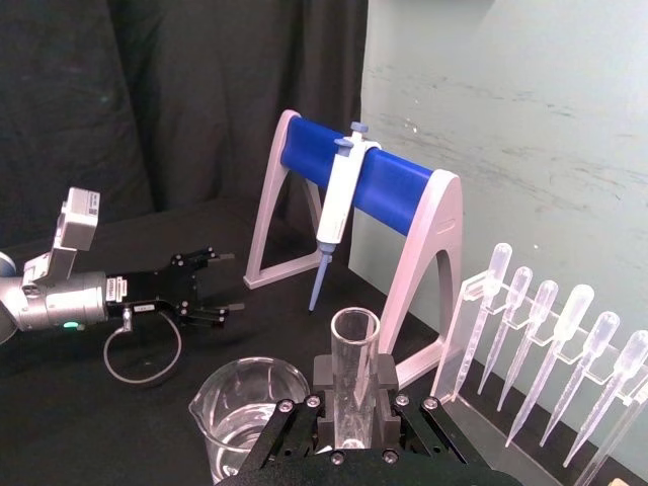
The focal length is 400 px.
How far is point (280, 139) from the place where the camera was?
57.3 centimetres

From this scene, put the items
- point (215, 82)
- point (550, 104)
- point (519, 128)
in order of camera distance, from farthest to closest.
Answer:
point (215, 82) → point (519, 128) → point (550, 104)

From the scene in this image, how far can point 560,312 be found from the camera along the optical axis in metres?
0.740

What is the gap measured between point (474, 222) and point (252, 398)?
61.3cm

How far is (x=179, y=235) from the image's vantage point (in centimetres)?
80.1

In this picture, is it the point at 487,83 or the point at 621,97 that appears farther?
the point at 487,83

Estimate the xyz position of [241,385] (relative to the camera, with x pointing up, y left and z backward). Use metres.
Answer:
(-0.134, 0.077, -0.377)

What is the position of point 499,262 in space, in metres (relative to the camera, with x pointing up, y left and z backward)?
(-0.017, -0.157, -0.353)

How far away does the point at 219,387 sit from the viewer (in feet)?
1.174

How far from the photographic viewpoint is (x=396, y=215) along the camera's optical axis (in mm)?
418

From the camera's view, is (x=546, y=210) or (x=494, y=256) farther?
(x=546, y=210)

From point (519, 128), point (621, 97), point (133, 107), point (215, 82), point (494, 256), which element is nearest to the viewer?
point (494, 256)

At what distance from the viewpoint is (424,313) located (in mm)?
1018

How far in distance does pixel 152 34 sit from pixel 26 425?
0.649 m

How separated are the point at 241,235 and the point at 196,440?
17.70 inches

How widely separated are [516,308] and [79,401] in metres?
0.486

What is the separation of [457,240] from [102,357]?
0.467 m

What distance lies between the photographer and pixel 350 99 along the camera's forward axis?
0.918 meters

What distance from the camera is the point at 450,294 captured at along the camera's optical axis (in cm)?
47.3

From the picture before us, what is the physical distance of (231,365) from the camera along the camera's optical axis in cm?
36.3

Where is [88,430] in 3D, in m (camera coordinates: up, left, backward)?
(-0.204, 0.256, -0.431)

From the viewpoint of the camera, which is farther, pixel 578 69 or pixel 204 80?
pixel 204 80

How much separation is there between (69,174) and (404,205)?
66.0 cm
